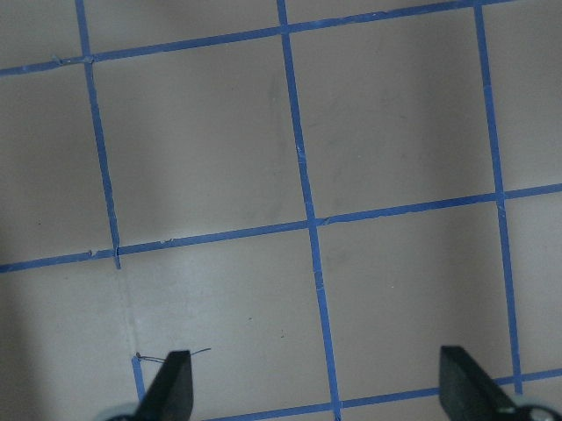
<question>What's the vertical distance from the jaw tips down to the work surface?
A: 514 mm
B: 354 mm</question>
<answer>B: 354 mm</answer>
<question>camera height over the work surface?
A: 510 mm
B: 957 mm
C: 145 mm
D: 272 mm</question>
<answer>A: 510 mm</answer>
